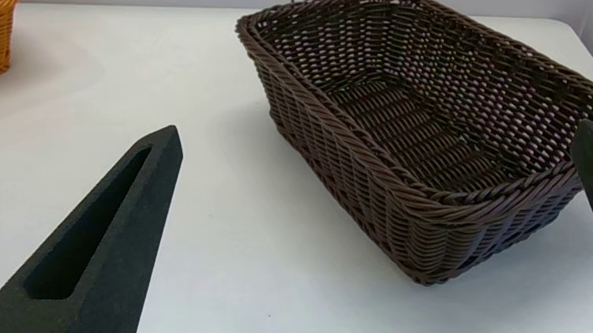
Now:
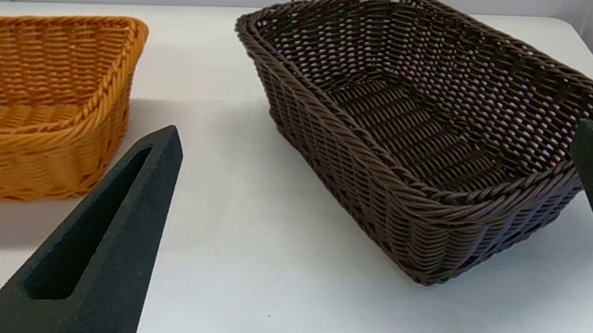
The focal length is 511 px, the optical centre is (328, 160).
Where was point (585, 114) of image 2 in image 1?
[584, 114]
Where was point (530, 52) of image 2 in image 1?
[529, 53]
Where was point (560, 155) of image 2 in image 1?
[559, 155]
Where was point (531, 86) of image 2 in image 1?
[530, 87]
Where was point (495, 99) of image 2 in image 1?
[494, 100]
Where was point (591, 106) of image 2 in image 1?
[590, 107]
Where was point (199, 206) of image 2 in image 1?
[199, 206]
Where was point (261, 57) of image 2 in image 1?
[262, 58]
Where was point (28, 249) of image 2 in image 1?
[28, 249]
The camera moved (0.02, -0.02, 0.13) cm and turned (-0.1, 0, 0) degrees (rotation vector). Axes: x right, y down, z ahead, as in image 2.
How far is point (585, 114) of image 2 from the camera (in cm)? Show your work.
In image 1: (584, 114)
Lens distortion: small
With the camera's turn undone = (584, 114) rotated by (0.1, 0, 0) degrees = (584, 113)
Disparity in x = 584 - 585 = -1 px, too small to triangulate
Depth: about 36.3 cm
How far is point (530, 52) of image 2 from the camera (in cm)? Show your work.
In image 1: (529, 53)
Lens distortion: small
With the camera's turn undone = (529, 53) rotated by (0.1, 0, 0) degrees = (529, 52)
Disparity in x = 529 - 530 = -1 px, too small to triangulate
Depth: about 39.5 cm
